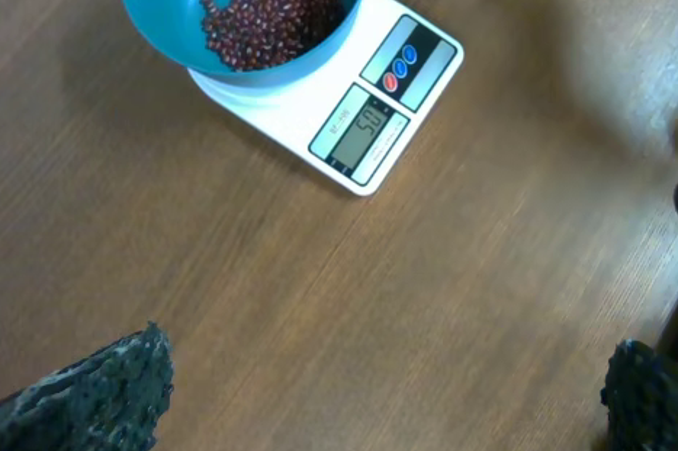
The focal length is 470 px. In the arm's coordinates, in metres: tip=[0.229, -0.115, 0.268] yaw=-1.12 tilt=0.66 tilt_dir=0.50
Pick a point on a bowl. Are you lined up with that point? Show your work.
Bowl: at (157, 6)
Spot straight below the gripper: (409, 310)
Error right in the picture ≈ -0.180 m
Error up in the picture ≈ 0.213 m
Picture right, in the arm's axes = (cos(yaw), sin(yaw)) = (cos(-1.12), sin(-1.12)) = (0.436, -0.900)
Picture up, in the arm's axes = (-sin(yaw), cos(yaw)) = (0.900, 0.436)
Move = error right × picture right + error up × picture up = -0.180 × (0.436, -0.900) + 0.213 × (0.900, 0.436) = (0.113, 0.255) m
New position = tip + move = (0.229, -0.115) + (0.113, 0.255) = (0.342, 0.140) m
Distance to move = √(0.113² + 0.255²) = 0.279 m
Lined up (within 0.02 m)? 0.279 ≥ 0.02, so no
